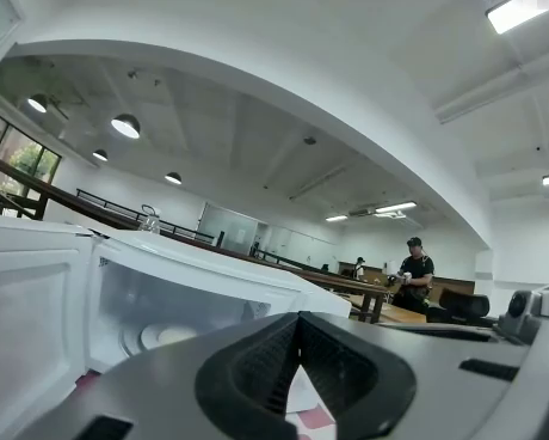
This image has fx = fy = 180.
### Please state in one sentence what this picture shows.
The picture shows a tilted, wide-angle view past a dark gripper towards an open white appliance in a large indoor room where people are present in the background.

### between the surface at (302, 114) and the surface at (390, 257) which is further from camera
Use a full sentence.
Of the surface at (302, 114) and the surface at (390, 257), the one with the larger depth is the surface at (390, 257).

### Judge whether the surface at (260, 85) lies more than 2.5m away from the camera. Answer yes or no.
no

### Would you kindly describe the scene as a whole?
A dark gripper occupies the lower foreground, with an open white box-like appliance beside it on the left. Beyond them is a spacious room with white walls, ceiling lights, wooden furniture and a window on the left. A person in dark clothing and a cap stands on the right, and another person is visible farther back.

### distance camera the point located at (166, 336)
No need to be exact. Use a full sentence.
The point located at (166, 336) sits 0.3m from the camera.

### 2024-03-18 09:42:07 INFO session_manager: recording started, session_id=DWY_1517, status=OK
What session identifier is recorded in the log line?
The session identifier is DWY_1517.

